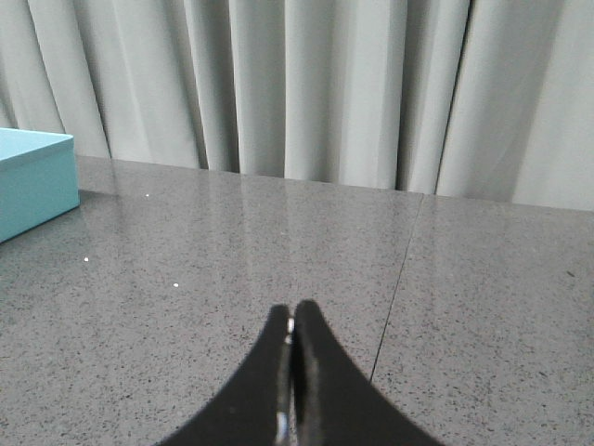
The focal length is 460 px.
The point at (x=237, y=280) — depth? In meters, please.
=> 0.482 m
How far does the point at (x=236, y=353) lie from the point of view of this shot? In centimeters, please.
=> 37.9 cm
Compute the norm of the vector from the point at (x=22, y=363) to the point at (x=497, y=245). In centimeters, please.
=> 49.7 cm
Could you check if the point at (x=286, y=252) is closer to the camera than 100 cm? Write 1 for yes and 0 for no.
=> 1
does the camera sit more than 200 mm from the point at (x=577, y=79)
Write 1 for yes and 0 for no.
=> 1
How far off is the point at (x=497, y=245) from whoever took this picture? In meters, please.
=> 0.543 m
